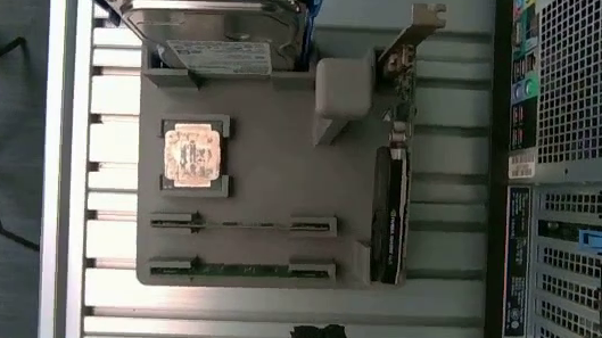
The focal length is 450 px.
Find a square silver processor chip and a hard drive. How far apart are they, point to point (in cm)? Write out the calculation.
Square silver processor chip: pixel (191, 153), depth ≈ 34.9 cm
Hard drive: pixel (212, 18), depth ≈ 23.3 cm
Offset in the image plane ≈ 7.2 cm
Depth offset = 34.9 - 23.3 = 11.6 cm
Straight-line distance = sqrt(offset in the image plane^2 + depth offset^2) = sqrt(7.2^2 + 11.6^2) = 13.7 cm
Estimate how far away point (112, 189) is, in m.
0.370
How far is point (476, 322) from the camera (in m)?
0.369
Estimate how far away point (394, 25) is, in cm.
37.3
